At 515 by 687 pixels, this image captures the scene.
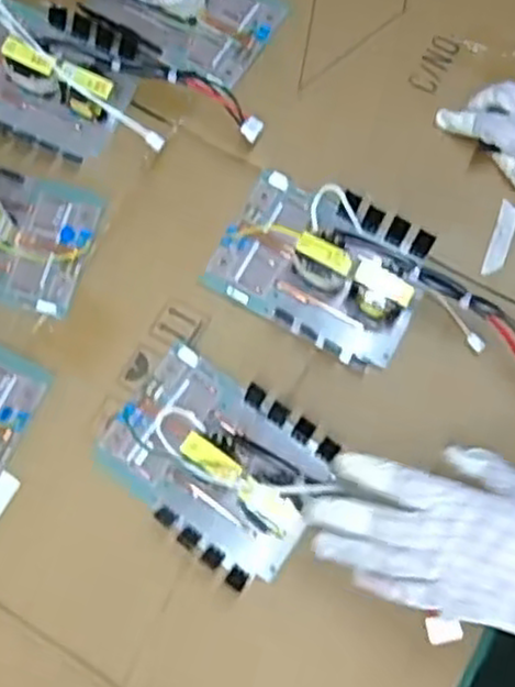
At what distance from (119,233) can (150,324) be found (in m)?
0.09

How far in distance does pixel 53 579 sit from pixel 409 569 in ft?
0.90

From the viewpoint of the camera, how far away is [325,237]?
602mm

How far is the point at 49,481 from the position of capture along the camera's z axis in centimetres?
63.1

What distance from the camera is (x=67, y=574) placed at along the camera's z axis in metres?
0.62

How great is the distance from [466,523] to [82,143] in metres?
0.43

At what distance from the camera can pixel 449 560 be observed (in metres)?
0.48

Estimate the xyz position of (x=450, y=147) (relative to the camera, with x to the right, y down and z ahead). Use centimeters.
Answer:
(16.6, -16.9, 66.4)

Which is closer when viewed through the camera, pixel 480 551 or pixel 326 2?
pixel 480 551

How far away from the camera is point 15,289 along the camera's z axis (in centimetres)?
65.1

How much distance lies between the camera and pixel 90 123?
0.67 m

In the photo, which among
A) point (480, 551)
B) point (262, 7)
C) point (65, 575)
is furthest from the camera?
point (262, 7)

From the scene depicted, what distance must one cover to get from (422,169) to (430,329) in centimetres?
14.4

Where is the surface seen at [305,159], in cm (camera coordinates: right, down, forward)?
(4.2, -16.1, 67.5)

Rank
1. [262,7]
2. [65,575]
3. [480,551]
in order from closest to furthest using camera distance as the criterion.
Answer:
[480,551]
[65,575]
[262,7]

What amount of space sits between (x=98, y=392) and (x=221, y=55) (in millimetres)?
316

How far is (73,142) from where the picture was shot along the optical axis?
67.2 centimetres

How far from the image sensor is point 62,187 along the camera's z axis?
2.187 ft

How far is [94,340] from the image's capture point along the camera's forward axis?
0.65m

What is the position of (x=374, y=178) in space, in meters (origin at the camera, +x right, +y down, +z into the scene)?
(0.102, -0.144, 0.675)

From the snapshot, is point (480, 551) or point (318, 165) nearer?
point (480, 551)

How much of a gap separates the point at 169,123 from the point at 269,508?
343 mm

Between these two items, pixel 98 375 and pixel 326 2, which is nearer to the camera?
pixel 98 375
